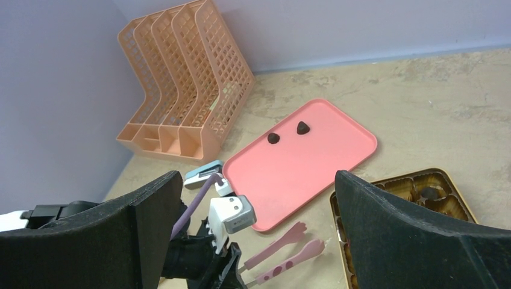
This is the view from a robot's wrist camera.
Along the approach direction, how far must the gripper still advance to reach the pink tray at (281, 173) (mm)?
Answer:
236 millimeters.
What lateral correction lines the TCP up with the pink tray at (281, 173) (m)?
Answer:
0.047 meters right.
